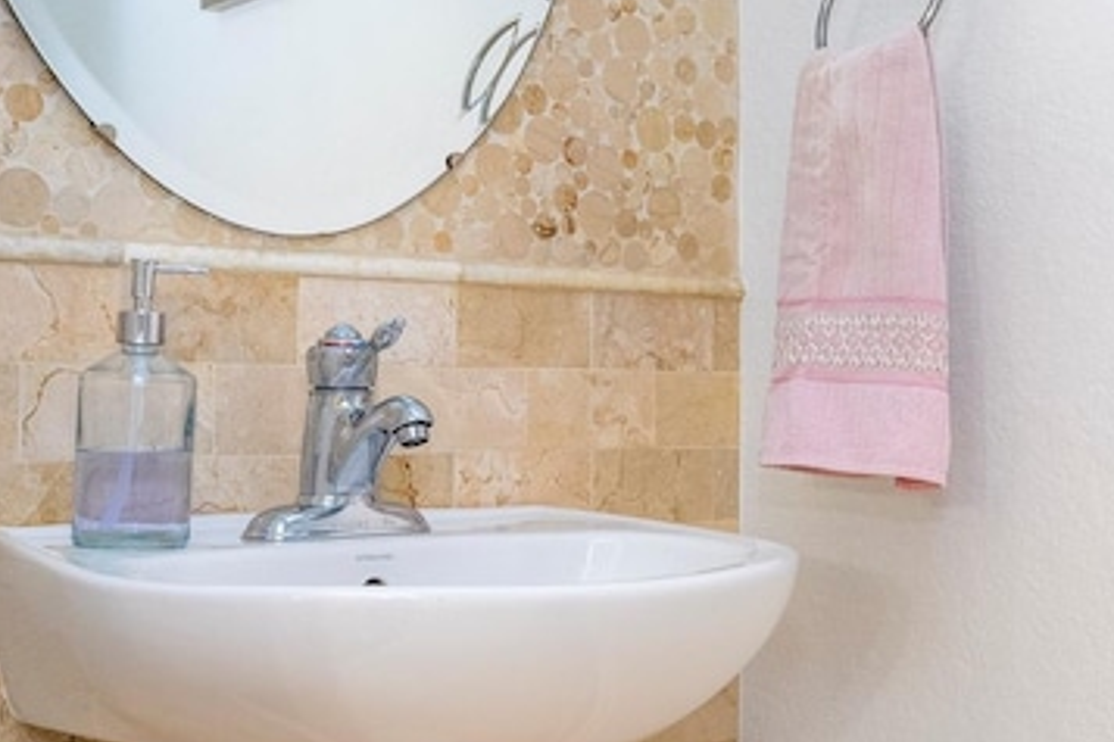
Prompt: Find which of the sink basin at x=385, y=640 and the chrome faucet lies farther from the camera.
Response: chrome faucet

Prompt: I'm curious how wide the glass soap dispenser is. Measure in meters. Just the number.
Response: 0.08

Prompt: how long the glass soap dispenser in real life
Measure in meters. Just the number.
Response: 0.19

